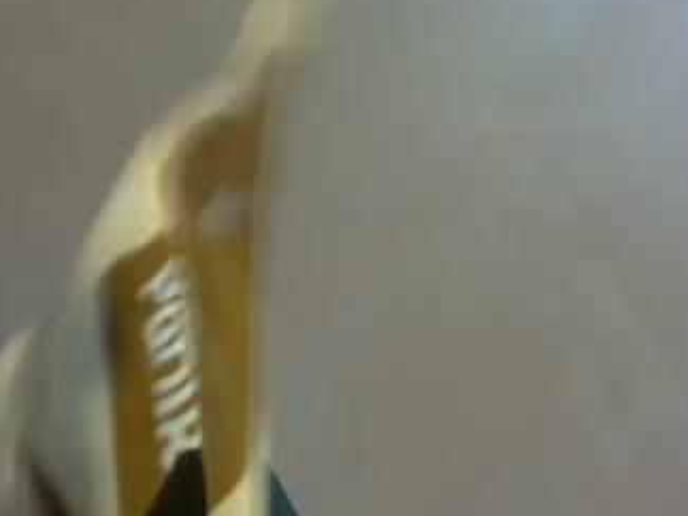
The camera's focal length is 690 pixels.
1. Could you estimate how far the point at (388,487) is from the camera, in millimetres? A rough figure will do.
Around 331 mm.
2. Tell me the distance from the viewpoint to the point at (75,252). Report lengths in millimetres. A rough figure will do.
Around 307 mm.
3. Guess how far the point at (586,506) is from the lens. Report lengths in millimetres. A rough figure will do.
Around 329 mm.
4. Can you tell how far the point at (563,269) is from the camera, in millimetres? A rough figure will do.
Around 303 mm.
5. What depth does the camera see the point at (295,137) at, in millimetres? A rough figure will do.
Around 293 mm.
6. What depth would a depth sensor at the camera report for the point at (605,41), in millimetres? A rough figure will do.
Around 283 mm.
7. What is the true 3D distance from the point at (388,487) to the point at (586,506), in millimetres? A rough figure will do.
Around 86 mm.
